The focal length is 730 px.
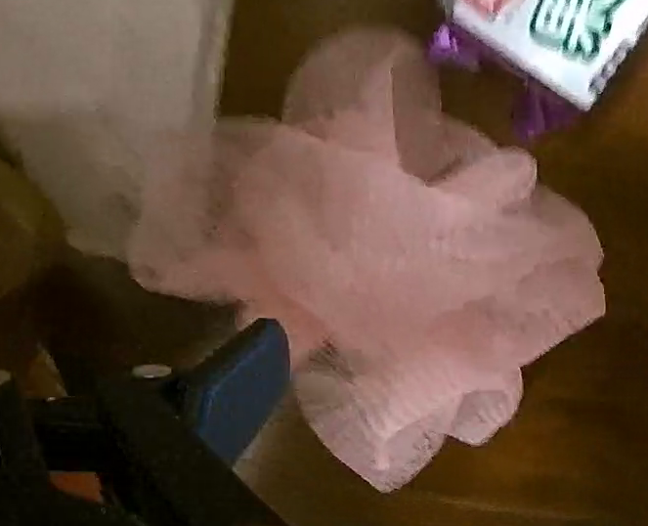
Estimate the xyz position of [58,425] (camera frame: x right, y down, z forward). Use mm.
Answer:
(-38, 23, 96)

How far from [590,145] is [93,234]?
205mm

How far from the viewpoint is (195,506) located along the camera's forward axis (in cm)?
7.4

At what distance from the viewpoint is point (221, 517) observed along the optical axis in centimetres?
7.2

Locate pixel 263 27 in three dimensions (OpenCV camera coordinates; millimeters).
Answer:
(-24, -83, 254)

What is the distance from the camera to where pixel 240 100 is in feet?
0.875

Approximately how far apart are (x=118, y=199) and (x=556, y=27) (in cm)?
18.9

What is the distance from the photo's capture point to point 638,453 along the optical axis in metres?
0.303

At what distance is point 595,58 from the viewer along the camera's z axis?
184 millimetres

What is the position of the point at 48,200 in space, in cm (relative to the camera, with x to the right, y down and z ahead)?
(-11.5, -2.2, 28.8)

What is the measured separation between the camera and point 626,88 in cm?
23.5

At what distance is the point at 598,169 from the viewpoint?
250 mm

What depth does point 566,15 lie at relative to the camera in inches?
7.07

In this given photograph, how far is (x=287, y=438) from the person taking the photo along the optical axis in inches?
13.59
